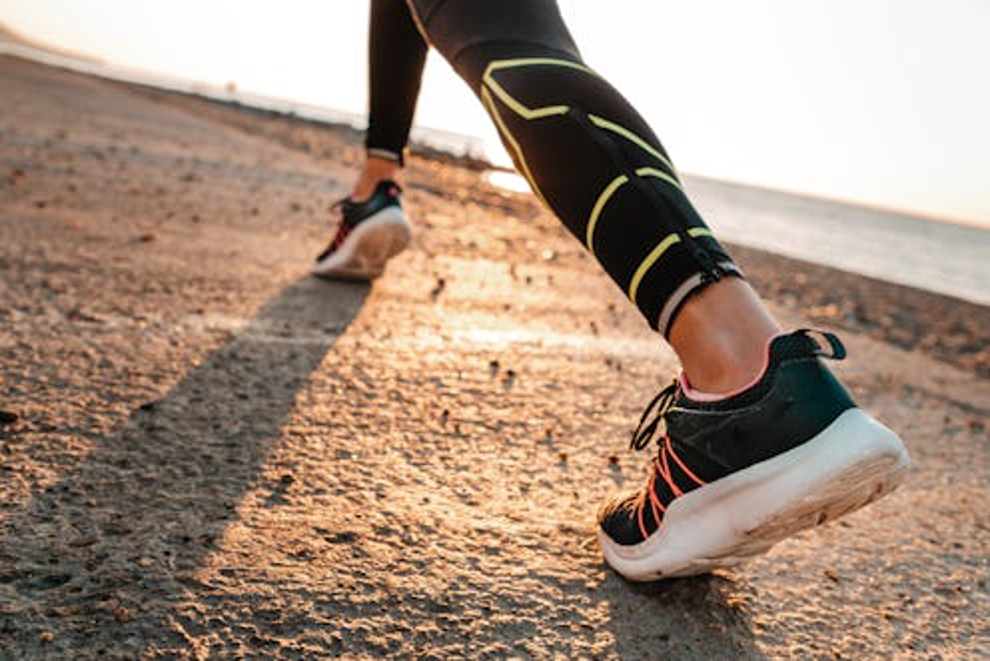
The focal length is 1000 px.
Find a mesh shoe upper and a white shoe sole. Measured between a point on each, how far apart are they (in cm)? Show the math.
Mesh shoe upper: at (729, 430), depth: about 68.1 cm
White shoe sole: at (767, 502), depth: about 66.2 cm
Gap across the image: about 5.0 cm
Depth gap = 68.1 - 66.2 = 1.9 cm
Total distance = sqrt(gap across the image^2 + depth gap^2) = sqrt(5.0^2 + 1.9^2) = 5.3 cm
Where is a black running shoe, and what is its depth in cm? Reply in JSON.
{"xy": [747, 466], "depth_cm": 67.4}
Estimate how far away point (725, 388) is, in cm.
69.2
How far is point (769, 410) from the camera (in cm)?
66.9
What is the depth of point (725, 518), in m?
0.683
